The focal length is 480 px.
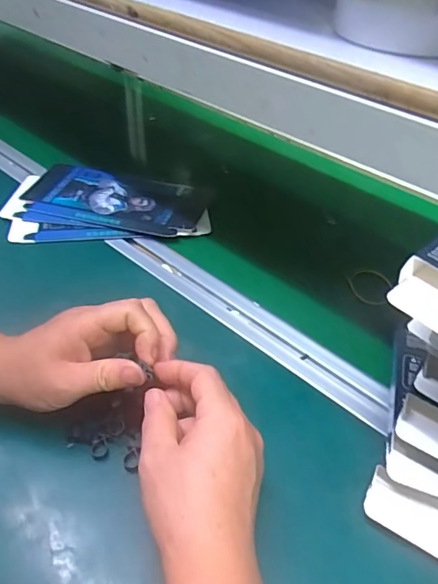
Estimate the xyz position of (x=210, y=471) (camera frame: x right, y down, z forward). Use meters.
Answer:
(-0.005, 0.096, 0.258)

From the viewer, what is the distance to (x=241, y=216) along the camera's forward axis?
562 mm

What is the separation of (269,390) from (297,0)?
36.4 cm

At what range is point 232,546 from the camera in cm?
24.2

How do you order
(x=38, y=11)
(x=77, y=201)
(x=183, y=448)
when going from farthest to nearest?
1. (x=77, y=201)
2. (x=38, y=11)
3. (x=183, y=448)

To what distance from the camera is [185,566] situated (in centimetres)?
23.5

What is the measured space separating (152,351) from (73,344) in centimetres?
5.4

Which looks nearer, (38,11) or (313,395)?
(313,395)

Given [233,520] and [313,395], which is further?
[313,395]

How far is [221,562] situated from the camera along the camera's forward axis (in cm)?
23.6

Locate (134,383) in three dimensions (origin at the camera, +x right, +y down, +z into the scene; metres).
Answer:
(-0.058, 0.062, 0.328)

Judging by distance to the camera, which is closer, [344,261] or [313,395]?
[313,395]

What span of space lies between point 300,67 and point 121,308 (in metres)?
0.198

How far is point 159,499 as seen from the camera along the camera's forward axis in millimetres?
256

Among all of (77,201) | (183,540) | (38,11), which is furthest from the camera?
(77,201)

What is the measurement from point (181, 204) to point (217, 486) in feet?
1.257

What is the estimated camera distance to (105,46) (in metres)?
0.423

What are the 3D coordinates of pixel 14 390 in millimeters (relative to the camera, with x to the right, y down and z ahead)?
(-139, 67, 327)

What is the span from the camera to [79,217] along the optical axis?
546 millimetres

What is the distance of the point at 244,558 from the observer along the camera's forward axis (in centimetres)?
24.3

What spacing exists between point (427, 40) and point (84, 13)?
0.288 metres

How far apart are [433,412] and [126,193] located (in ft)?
1.359

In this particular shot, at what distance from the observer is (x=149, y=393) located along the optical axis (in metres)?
0.317
